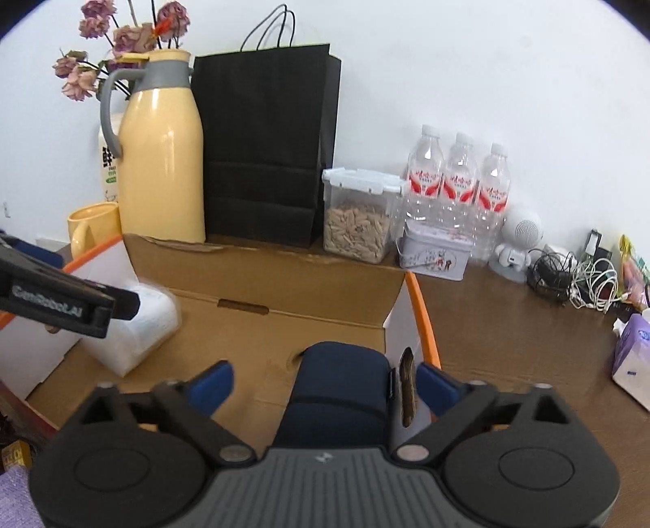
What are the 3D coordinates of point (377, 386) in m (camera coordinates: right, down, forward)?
(0.036, 0.066, 0.205)

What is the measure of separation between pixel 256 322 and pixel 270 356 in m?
0.051

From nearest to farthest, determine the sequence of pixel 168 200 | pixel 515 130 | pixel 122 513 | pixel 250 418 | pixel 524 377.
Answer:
pixel 122 513 → pixel 250 418 → pixel 524 377 → pixel 168 200 → pixel 515 130

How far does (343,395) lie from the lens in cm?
19.4

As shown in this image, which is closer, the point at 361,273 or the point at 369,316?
the point at 361,273

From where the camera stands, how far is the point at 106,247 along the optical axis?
0.269 metres

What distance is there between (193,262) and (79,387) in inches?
6.97

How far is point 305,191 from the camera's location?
1.460ft

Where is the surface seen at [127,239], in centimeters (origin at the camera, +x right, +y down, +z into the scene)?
(-23.2, -6.3, 29.6)

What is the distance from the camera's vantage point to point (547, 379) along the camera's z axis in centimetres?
26.0

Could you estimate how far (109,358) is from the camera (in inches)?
7.97

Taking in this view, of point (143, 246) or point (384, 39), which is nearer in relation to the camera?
point (143, 246)

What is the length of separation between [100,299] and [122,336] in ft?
0.412

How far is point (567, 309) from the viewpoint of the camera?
40.9 centimetres

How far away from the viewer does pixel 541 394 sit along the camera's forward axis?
7.4 centimetres

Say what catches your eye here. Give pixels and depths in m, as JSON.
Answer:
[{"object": "table", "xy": [508, 337], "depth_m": 0.324}, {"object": "navy pouch", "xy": [337, 390], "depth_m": 0.197}]

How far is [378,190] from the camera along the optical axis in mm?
389

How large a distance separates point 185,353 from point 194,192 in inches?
10.24
